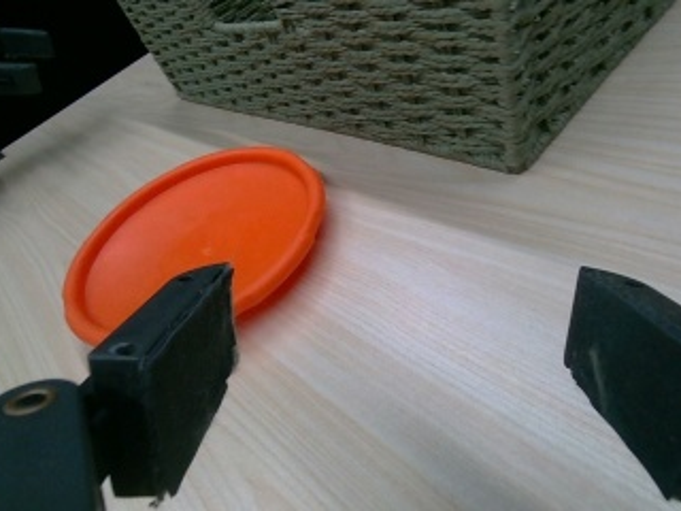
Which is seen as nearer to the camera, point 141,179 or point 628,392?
point 628,392

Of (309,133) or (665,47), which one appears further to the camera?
(309,133)

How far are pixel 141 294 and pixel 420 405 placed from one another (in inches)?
6.57

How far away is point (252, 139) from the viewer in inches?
13.98

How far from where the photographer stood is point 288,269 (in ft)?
0.712

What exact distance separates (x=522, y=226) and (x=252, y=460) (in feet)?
0.485

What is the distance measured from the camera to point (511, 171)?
225mm

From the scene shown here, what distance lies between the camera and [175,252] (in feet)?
0.893

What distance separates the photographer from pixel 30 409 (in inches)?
2.40

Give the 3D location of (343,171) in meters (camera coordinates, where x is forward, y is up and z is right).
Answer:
(0.280, 0.051, 0.002)

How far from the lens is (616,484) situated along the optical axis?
0.128 m

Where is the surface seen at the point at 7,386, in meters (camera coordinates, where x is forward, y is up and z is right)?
(0.259, -0.072, -0.183)

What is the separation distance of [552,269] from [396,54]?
126mm

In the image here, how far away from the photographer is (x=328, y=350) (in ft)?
0.642

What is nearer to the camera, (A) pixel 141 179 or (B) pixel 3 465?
(B) pixel 3 465

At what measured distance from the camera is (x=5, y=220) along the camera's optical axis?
423 mm

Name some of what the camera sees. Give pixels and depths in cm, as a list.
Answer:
- basket [405,64]: 22.6 cm
- orange disc [194,239]: 27.5 cm

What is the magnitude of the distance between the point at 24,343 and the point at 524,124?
30.4cm
